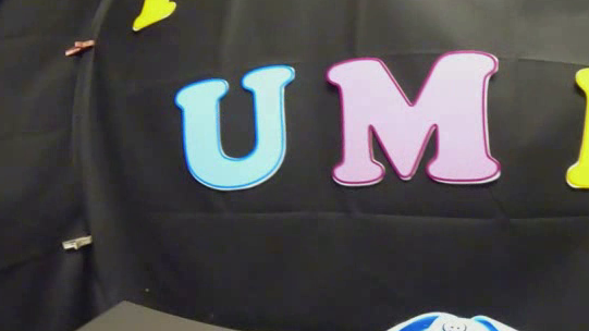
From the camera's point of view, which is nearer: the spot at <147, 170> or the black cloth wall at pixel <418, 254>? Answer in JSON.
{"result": "black cloth wall at pixel <418, 254>"}
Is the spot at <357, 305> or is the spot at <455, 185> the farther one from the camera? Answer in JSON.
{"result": "spot at <357, 305>"}
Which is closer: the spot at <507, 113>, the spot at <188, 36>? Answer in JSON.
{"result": "spot at <507, 113>"}
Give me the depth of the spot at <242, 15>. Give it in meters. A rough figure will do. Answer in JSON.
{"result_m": 0.85}
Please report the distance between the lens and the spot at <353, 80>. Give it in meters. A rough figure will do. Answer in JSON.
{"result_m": 0.74}
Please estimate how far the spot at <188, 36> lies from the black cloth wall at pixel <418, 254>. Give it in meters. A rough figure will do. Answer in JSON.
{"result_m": 0.89}
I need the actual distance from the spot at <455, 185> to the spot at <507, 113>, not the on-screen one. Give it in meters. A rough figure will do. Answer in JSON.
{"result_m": 0.20}
